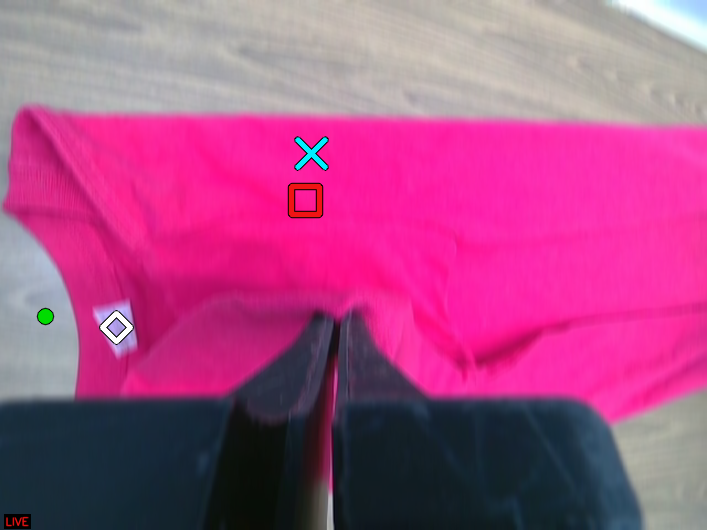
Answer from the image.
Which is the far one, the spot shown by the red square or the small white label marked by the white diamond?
The spot shown by the red square
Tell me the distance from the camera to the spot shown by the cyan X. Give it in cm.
28 cm
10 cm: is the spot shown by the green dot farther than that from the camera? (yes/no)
Yes
